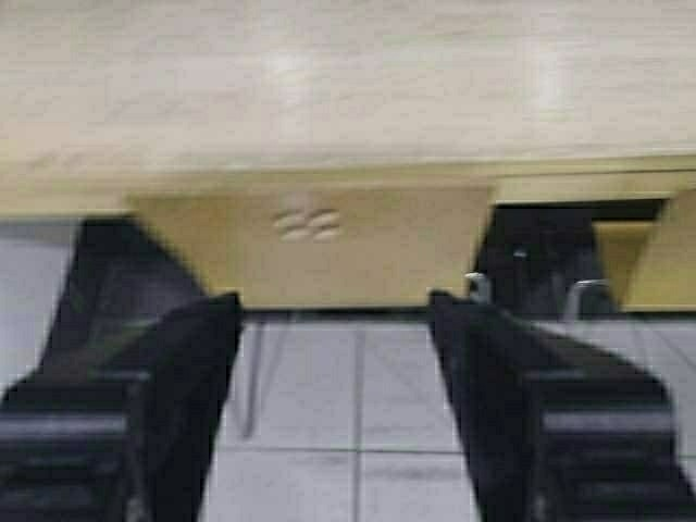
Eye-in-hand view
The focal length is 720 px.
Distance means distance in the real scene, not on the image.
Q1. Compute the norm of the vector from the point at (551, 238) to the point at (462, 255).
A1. 0.794 meters

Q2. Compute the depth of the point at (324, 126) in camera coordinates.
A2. 0.886 meters

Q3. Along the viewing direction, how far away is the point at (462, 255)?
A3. 0.847 meters

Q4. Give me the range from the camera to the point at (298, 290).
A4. 1.007 meters

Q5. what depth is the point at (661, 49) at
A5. 0.883 meters

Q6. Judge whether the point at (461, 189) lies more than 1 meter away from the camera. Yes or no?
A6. No

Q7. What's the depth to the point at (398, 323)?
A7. 1.505 meters

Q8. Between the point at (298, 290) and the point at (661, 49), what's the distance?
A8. 0.557 meters

